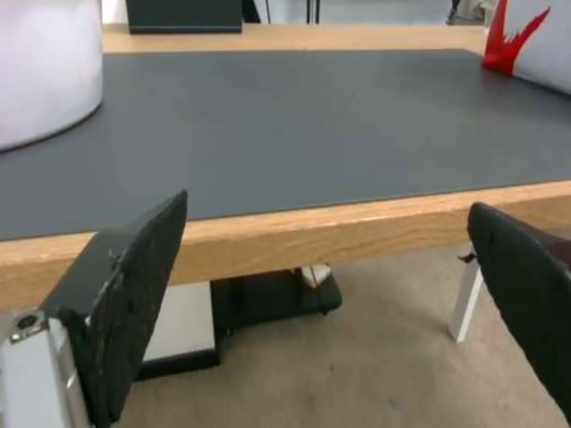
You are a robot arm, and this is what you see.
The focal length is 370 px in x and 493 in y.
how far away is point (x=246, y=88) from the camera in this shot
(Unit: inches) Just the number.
17.3
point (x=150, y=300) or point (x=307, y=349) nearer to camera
point (x=150, y=300)
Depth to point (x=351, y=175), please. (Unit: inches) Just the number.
11.3
